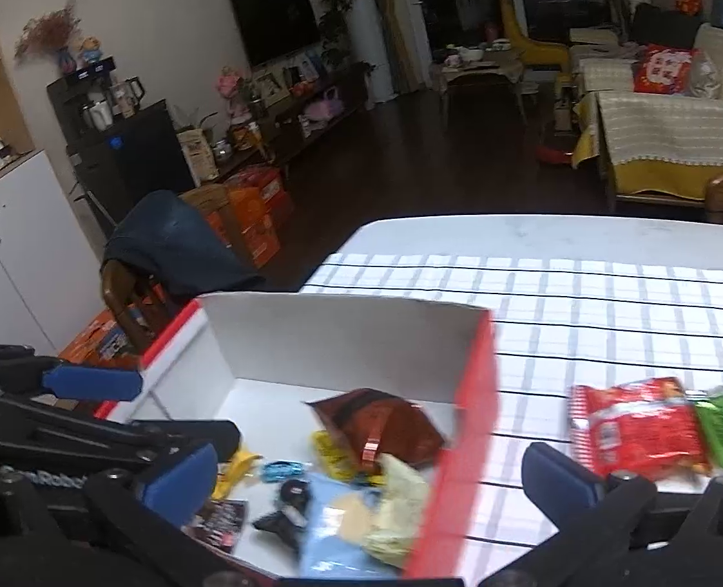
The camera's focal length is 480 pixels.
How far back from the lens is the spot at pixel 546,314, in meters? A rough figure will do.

0.47 meters.

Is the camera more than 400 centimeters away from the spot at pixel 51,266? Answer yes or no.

No.

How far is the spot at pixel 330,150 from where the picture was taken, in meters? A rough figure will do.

3.61 meters.

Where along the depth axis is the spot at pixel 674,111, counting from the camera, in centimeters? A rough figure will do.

150 centimeters.

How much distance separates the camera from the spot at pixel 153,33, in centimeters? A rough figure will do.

240 centimeters.

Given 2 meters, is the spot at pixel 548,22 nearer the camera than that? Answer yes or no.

No.

